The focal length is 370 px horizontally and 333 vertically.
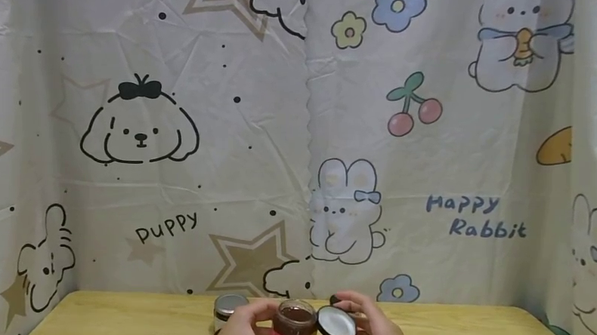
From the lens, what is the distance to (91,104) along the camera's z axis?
0.68 m

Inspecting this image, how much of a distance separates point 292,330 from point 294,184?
14.23 inches

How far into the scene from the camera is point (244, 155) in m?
0.75

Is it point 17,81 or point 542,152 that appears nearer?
point 17,81

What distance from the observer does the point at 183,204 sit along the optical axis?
75.3 centimetres

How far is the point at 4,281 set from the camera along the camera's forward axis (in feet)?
1.77

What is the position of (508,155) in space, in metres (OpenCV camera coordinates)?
(0.405, -0.023, 0.803)

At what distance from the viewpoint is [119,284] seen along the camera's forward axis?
0.77m

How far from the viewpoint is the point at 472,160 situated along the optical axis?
2.639ft

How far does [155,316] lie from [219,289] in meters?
0.15

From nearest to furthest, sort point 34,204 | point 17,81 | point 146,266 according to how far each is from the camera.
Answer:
point 17,81 → point 34,204 → point 146,266

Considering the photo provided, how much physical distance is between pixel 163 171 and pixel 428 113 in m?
0.54

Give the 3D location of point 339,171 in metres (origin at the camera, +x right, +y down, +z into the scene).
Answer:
(0.079, 0.011, 0.774)

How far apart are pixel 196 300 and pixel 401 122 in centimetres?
59.1

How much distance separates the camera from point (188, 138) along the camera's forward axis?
726 millimetres

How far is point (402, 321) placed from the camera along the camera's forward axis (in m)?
0.78

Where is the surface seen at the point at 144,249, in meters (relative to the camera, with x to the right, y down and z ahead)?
(-0.336, 0.199, 0.766)

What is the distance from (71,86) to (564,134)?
3.086 ft

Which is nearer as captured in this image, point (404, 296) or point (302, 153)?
point (302, 153)

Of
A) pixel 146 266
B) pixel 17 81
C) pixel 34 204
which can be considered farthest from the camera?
pixel 146 266

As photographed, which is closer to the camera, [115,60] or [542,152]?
[115,60]

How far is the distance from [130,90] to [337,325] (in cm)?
58.5

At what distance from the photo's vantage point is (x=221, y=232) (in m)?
0.76
